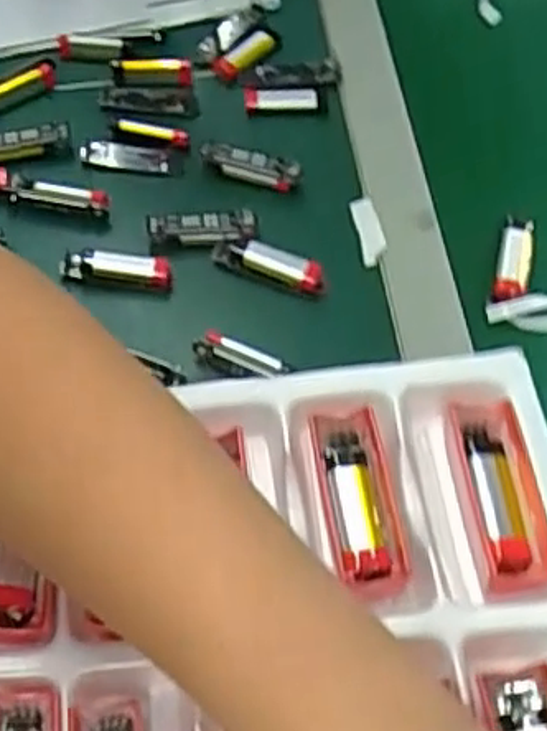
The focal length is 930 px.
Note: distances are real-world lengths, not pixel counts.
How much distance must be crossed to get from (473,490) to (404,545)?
42mm

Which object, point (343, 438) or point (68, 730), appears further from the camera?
point (343, 438)

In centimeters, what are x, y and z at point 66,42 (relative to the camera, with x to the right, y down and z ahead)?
(-15.2, -23.7, 67.6)

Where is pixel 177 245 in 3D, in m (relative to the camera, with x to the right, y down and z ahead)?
(-0.061, -0.075, 0.579)

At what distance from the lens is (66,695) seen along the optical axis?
341 millimetres

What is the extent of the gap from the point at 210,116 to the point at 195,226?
0.11 metres

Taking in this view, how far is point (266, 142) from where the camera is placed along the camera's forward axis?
2.055 feet

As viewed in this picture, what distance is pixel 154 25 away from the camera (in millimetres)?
693

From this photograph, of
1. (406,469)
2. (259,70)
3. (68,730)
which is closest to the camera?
(68,730)

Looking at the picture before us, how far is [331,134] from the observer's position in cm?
62.7

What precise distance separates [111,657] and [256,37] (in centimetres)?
49.0

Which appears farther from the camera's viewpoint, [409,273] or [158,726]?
[409,273]

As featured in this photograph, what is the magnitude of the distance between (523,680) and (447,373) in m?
0.13

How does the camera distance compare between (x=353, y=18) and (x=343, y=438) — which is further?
(x=353, y=18)

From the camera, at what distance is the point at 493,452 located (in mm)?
407

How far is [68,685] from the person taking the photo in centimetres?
34.5

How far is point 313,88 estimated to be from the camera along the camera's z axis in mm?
664

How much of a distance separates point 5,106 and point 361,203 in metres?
0.26

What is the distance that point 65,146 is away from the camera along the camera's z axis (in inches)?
24.27

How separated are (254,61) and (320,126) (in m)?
0.09

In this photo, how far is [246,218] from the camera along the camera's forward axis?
584 millimetres

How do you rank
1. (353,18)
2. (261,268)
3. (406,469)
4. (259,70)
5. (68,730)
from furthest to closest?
(353,18), (259,70), (261,268), (406,469), (68,730)

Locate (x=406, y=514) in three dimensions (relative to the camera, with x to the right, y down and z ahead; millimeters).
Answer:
(53, 61, 389)
